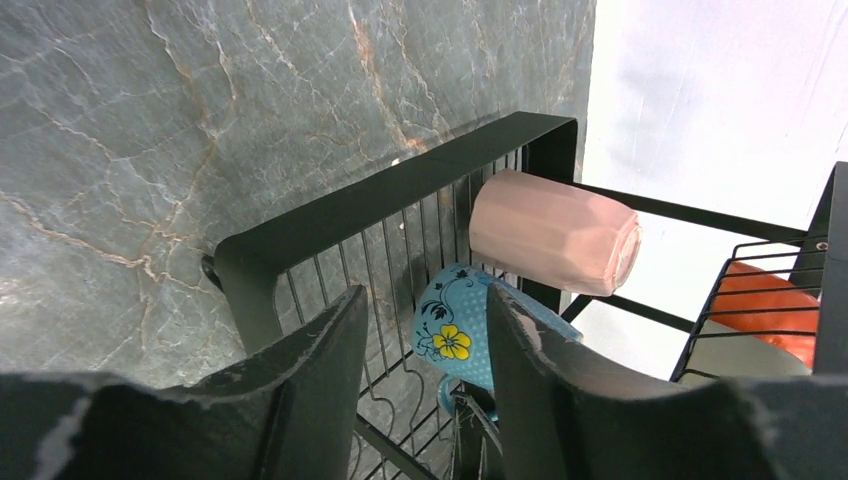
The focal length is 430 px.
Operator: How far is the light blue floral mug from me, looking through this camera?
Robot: The light blue floral mug is at a depth of 11.9 inches.
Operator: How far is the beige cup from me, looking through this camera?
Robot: The beige cup is at a depth of 11.9 inches.
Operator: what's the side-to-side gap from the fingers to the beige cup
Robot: The off-center distance of the beige cup from the gripper centerline is 3.6 inches right.
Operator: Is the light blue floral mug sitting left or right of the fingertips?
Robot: Compared with the jaws, the light blue floral mug is off to the right.
